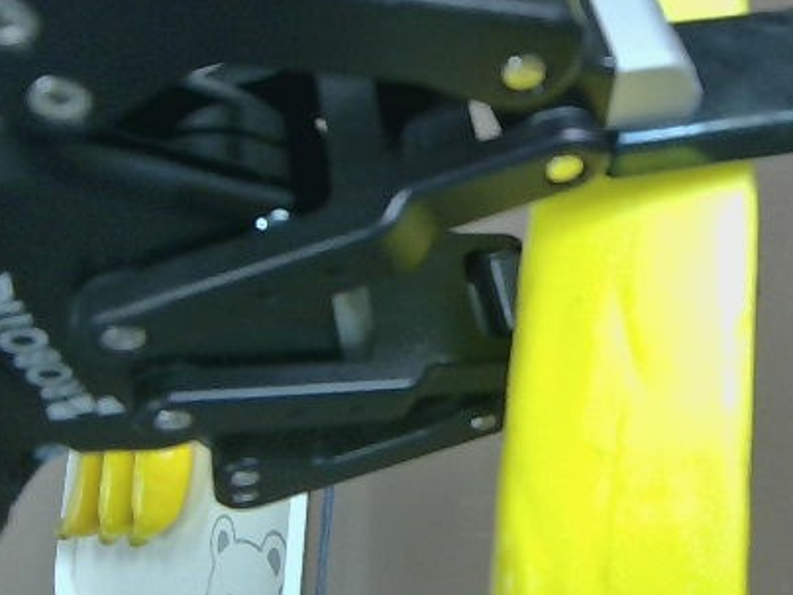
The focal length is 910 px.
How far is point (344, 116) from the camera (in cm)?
11.8
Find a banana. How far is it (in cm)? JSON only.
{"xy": [161, 472], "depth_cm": 61.2}
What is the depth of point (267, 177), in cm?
11.4
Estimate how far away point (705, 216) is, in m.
0.124
